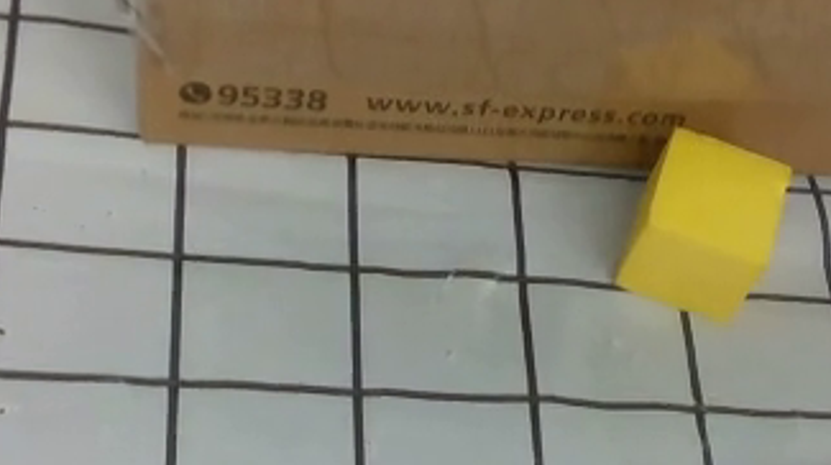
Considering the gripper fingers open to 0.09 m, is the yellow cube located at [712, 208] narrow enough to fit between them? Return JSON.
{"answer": true}
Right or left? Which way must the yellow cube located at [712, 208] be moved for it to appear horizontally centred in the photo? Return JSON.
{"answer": "left"}
